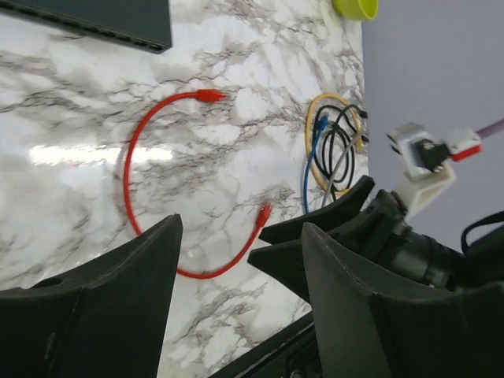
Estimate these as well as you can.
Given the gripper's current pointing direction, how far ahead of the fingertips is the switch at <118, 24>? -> 20.1 cm more.
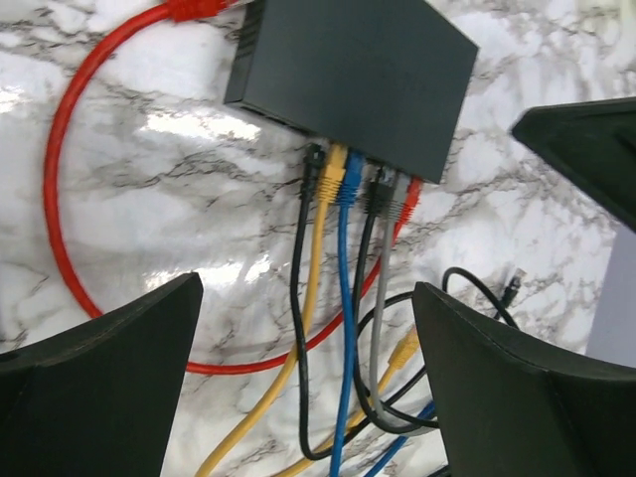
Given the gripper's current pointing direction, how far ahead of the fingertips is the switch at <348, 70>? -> 12.7 cm more.
